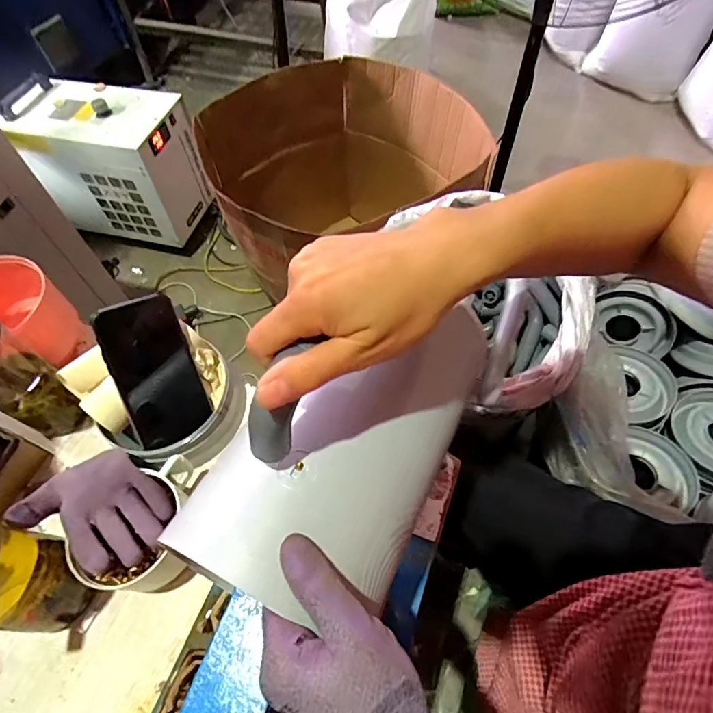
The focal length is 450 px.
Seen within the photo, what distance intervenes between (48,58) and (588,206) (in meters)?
2.367

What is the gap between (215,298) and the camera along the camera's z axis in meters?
1.555

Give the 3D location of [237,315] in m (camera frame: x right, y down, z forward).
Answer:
(-0.394, -0.135, 1.496)

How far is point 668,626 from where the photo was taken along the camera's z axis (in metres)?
0.311

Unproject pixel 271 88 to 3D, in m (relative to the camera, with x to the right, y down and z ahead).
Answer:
(-0.238, -0.746, 1.256)

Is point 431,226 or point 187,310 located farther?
point 187,310

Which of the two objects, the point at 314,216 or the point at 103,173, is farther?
the point at 314,216

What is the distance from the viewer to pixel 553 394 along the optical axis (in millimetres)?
669

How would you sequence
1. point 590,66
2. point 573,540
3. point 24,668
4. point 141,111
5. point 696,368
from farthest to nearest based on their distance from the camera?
point 590,66, point 141,111, point 696,368, point 573,540, point 24,668

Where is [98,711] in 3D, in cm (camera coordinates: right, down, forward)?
(-24.0, 33.0, 42.0)

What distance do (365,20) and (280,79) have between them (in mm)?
583

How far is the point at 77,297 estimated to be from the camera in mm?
1141

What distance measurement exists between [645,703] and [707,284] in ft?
0.880

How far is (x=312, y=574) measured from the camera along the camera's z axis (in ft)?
0.811

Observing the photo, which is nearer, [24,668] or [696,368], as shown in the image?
[24,668]

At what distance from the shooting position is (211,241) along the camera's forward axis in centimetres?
171.2

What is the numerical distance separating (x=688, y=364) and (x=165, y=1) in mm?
2577

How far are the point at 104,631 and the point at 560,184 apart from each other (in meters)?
0.563

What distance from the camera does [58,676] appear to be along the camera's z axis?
17.26 inches

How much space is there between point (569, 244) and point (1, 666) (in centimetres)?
63.2

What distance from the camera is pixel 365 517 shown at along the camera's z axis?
0.293m

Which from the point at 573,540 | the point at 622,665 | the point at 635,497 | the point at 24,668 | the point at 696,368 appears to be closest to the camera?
the point at 622,665

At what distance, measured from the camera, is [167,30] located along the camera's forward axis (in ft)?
7.325
